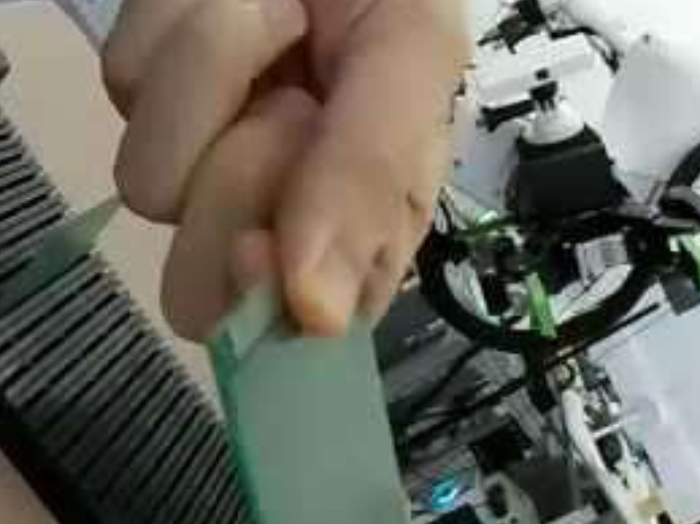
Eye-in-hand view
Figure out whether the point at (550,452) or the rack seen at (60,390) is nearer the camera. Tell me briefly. The rack seen at (60,390) sits closer.
